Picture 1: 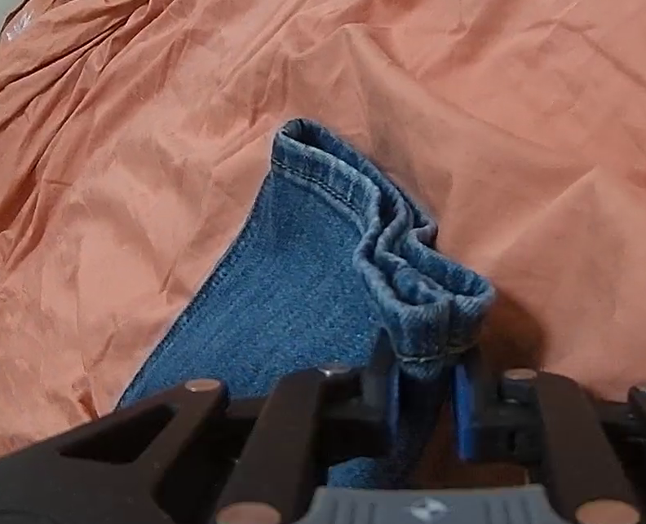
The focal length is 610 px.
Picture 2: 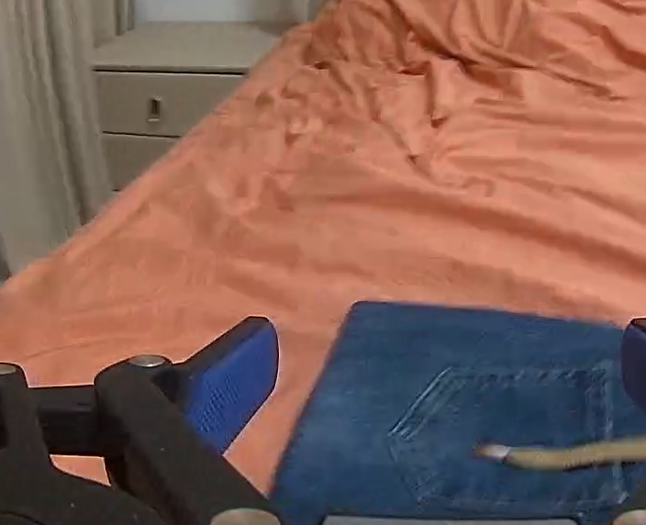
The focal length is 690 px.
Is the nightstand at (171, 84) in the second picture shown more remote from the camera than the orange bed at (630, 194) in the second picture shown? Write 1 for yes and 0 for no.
1
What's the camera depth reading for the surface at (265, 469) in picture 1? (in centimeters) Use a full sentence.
Measured from the camera, the surface at (265, 469) in picture 1 is 7.1 centimetres away.
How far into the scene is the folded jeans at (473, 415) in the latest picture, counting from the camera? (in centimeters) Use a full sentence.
The folded jeans at (473, 415) in the latest picture has a depth from the camera of 44.2 centimetres.
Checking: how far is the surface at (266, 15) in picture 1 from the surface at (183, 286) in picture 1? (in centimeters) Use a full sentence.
A straight line from the surface at (266, 15) in picture 1 to the surface at (183, 286) in picture 1 would be 20.5 centimetres long.
